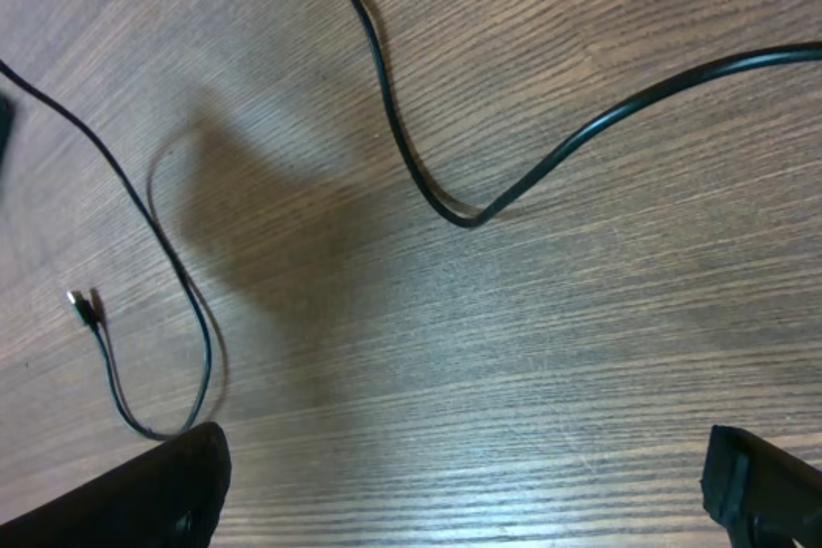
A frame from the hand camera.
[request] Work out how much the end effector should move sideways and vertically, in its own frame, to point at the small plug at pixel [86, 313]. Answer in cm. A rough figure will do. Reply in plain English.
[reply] Aligning the claw with the small plug at pixel [86, 313] in the gripper's frame takes 24 centimeters to the left and 9 centimeters down.
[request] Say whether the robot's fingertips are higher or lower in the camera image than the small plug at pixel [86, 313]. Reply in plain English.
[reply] The robot's fingertips are lower in the camera image.
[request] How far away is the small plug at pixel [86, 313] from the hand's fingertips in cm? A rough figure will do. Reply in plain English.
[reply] About 33 centimeters from the small plug at pixel [86, 313].
